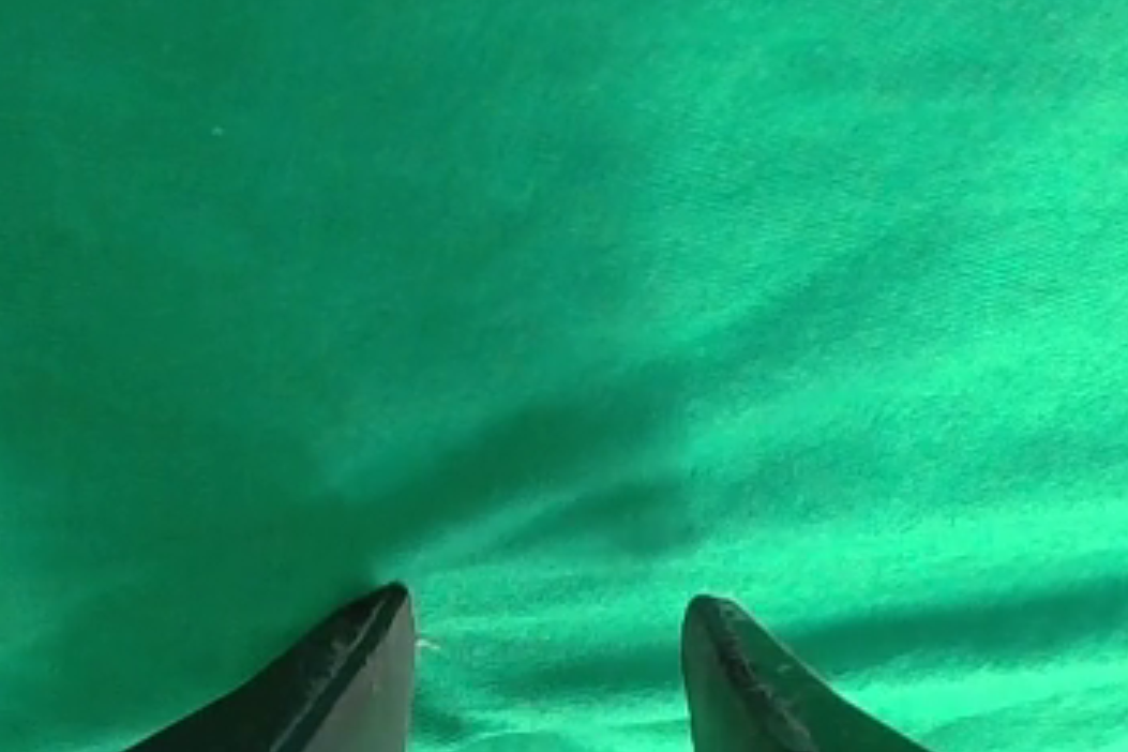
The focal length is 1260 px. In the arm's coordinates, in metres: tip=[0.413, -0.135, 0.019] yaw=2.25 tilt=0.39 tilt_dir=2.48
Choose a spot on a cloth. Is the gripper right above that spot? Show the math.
Cloth: pixel (168, 168)
Going straight down, the gripper lands at: (517, 579)
Gap right in the image ≈ -0.029 m
Gap up in the image ≈ 0.062 m
Image right, in the arm's axes = (cos(yaw), sin(yaw)) = (cos(2.25), sin(2.25)) = (-0.628, 0.778)
Image up, in the arm's axes = (-sin(yaw), cos(yaw)) = (-0.778, -0.628)
Move = gap right × image right + gap up × image up = -0.029 × (-0.628, 0.778) + 0.062 × (-0.778, -0.628) = (-0.030, -0.061) m
Goal = tip + move = (0.413, -0.135) + (-0.030, -0.061) = (0.383, -0.196) m
Length of the move = √((-0.030)² + (-0.061)²) = 0.068 m
Lined up (within 0.02 m)? 0.068 ≥ 0.02, so no
